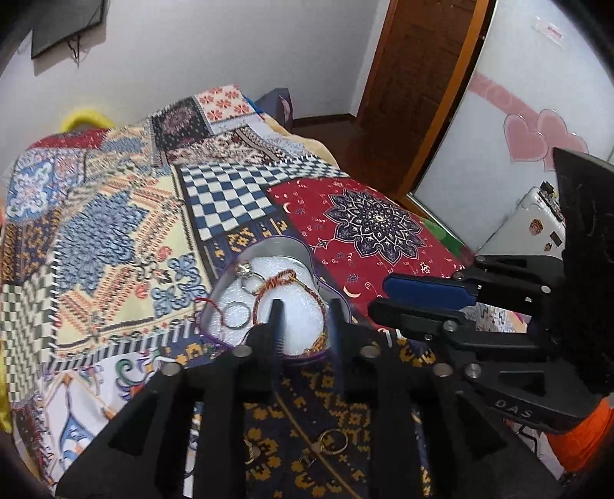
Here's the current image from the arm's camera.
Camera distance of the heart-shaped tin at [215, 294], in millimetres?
The heart-shaped tin at [215, 294] sits about 153mm away.
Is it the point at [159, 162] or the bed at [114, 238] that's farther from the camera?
The point at [159, 162], by depth.
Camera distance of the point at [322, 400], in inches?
5.5in or so.
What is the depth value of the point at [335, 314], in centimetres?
Approximately 10.9cm.
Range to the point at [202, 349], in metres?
Maybe 0.153m.
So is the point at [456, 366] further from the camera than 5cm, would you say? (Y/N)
Y
